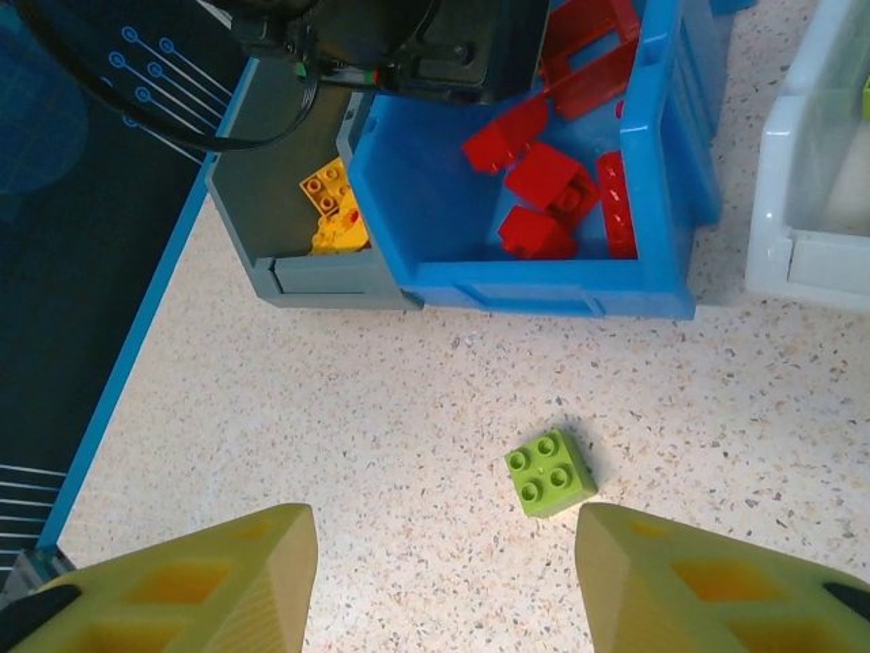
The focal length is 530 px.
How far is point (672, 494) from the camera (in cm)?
23.3
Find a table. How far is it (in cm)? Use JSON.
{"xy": [341, 410], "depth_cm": 37.6}
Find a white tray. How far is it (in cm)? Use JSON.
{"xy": [816, 178], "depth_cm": 21.2}
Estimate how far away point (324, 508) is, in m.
0.353
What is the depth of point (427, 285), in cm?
28.5
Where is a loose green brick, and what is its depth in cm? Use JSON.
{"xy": [551, 471], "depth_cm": 24.5}
